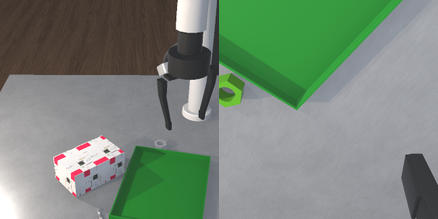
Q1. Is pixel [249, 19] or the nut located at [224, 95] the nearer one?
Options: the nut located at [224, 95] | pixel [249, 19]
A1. pixel [249, 19]

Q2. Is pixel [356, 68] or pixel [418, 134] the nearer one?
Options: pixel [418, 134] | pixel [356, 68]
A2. pixel [356, 68]

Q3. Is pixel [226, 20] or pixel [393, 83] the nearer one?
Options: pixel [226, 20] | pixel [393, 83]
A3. pixel [226, 20]

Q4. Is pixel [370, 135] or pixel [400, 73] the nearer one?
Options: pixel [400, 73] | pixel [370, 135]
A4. pixel [400, 73]

